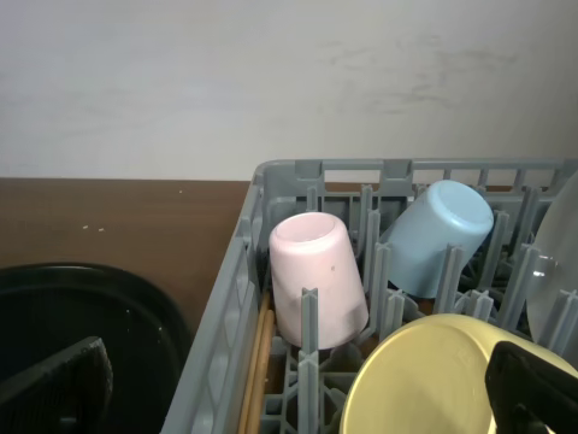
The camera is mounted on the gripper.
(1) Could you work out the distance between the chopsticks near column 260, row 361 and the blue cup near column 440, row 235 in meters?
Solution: approximately 0.166 m
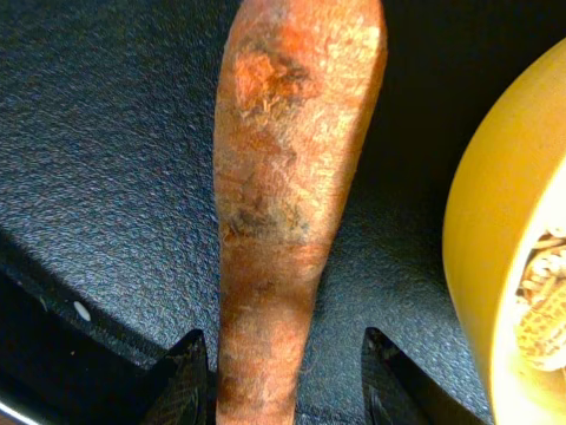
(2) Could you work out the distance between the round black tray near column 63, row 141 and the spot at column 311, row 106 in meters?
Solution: approximately 0.065 m
